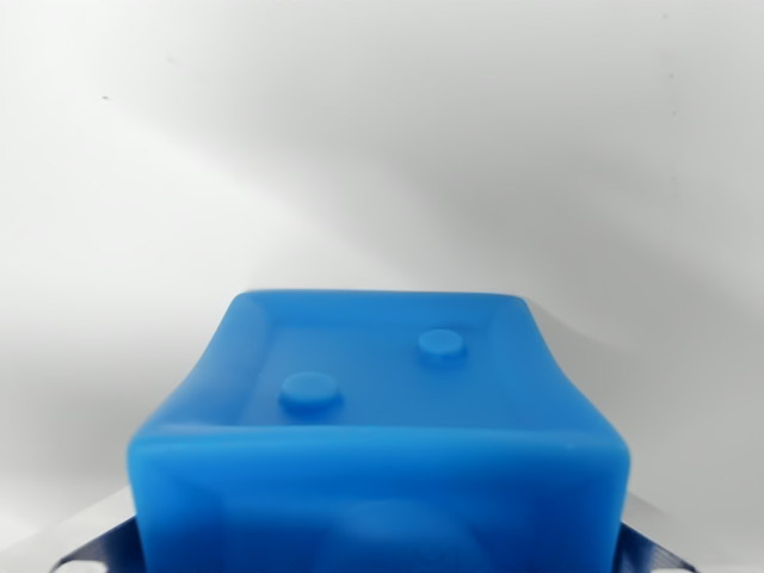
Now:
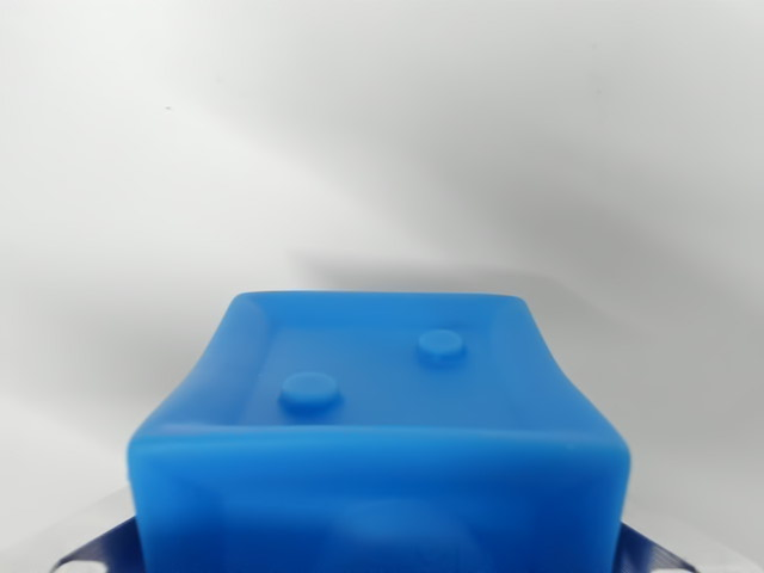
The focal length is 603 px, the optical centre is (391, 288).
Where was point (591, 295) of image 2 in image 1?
[653, 339]
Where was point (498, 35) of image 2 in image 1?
[539, 0]
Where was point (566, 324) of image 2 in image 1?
[620, 375]
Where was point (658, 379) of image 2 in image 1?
[735, 443]
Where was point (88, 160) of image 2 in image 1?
[2, 167]
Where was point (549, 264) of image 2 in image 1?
[600, 300]
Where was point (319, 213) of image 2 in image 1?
[302, 234]
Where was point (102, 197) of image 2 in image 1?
[20, 215]
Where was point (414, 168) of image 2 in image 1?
[426, 177]
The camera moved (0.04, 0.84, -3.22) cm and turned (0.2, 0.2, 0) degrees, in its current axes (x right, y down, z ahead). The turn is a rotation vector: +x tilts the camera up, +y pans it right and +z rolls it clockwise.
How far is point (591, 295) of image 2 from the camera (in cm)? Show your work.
Same point in image 1: (653, 339)
Lens distortion: small
Without the rotation = (653, 339) rotated by (-0.2, -0.2, 0) degrees = (651, 341)
Disparity in x = 651 - 591 = 60 px
Pixels from centre = 651 - 391 = 260 px
Depth = (focal length * move right - pixels from centre * move ahead) / disparity = (603 * 0.04 - 260 * (-3.22)) / 60 = (24.12 - (-837.2)) / 60 = 861.32 / 60 = 14.4 cm
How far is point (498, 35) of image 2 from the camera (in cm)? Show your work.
Same point in image 1: (539, 0)
Lens distortion: small
Without the rotation = (539, 0) rotated by (-0.2, -0.2, 0) degrees = (537, 3)
Disparity in x = 537 - 498 = 39 px
Pixels from centre = 537 - 391 = 146 px
Depth = (focal length * move right - pixels from centre * move ahead) / disparity = (603 * 0.04 - 146 * (-3.22)) / 39 = (24.12 - (-470.12)) / 39 = 494.24 / 39 = 12.7 cm
